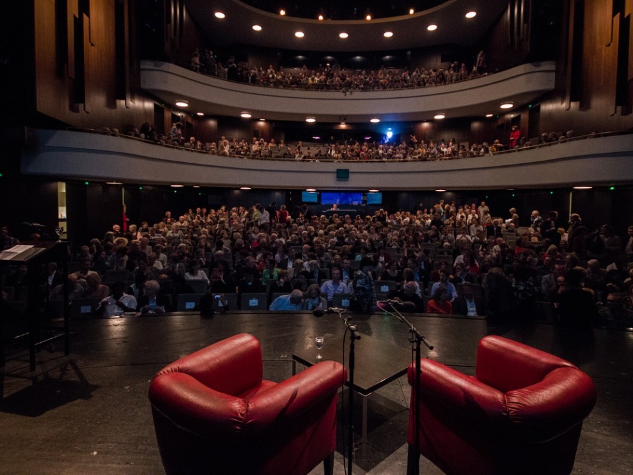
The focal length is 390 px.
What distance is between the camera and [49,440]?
2.56 meters

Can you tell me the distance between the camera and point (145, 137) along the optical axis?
12.9 metres

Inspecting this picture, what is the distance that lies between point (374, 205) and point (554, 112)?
9158 millimetres

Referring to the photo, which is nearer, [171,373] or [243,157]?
[171,373]

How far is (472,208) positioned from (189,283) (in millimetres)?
10632

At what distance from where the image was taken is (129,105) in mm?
13436

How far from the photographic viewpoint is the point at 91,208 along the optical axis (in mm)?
12183

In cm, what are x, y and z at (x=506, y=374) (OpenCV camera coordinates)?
(121, 87, 240)

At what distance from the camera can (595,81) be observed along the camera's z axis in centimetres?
1077

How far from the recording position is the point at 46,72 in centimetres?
943

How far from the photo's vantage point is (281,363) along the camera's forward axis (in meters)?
3.74

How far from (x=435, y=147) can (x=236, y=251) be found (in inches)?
489

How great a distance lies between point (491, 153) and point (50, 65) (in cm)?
1379

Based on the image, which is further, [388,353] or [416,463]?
[388,353]

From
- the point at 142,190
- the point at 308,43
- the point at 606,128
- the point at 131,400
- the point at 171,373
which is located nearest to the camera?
the point at 171,373

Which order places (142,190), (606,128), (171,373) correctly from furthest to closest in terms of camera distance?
(142,190) > (606,128) > (171,373)

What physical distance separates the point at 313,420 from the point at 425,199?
18199 millimetres

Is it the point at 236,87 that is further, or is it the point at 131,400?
the point at 236,87

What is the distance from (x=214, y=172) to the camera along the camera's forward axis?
1588 centimetres

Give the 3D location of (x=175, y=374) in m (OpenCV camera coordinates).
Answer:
(-0.72, 0.70, 2.01)

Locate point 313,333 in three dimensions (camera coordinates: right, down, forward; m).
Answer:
(-0.03, 1.12, 4.53)

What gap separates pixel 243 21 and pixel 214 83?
3.57 m

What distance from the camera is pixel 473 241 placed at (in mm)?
10320
